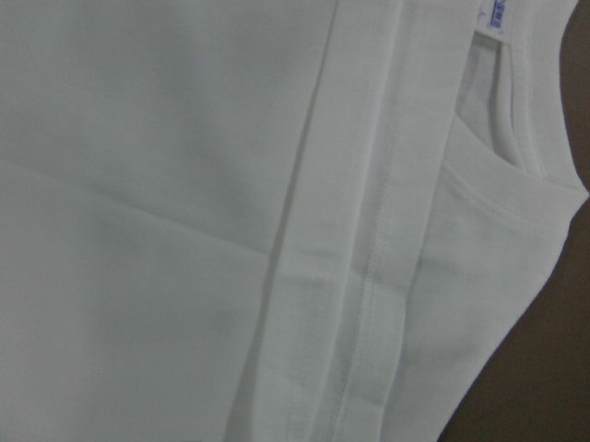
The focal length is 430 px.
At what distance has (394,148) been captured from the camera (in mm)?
200

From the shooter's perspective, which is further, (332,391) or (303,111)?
(303,111)

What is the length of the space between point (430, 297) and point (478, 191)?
0.183 ft

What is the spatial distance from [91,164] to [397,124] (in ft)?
0.46

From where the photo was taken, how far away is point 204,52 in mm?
200

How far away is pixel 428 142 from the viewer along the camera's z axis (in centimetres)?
20.3

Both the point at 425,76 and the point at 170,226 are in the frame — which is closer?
the point at 170,226

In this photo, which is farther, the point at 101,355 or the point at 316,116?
the point at 316,116

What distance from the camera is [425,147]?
202 millimetres

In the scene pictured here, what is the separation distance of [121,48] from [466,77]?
0.543ft

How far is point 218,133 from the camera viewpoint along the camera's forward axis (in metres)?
0.19

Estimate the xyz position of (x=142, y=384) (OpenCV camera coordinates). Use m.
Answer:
(-0.062, 0.067, 0.173)

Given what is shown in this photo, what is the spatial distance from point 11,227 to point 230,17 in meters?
0.14

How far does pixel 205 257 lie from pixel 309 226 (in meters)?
0.05

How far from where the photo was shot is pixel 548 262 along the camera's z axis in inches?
7.84

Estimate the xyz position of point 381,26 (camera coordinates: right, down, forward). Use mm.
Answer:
(42, -95, 210)

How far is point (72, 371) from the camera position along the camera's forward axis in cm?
17.2

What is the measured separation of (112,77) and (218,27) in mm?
55

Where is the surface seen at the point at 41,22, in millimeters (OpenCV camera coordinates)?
(-116, -90, 194)

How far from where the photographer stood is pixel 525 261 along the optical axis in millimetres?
199

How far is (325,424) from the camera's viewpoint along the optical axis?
17.6 cm
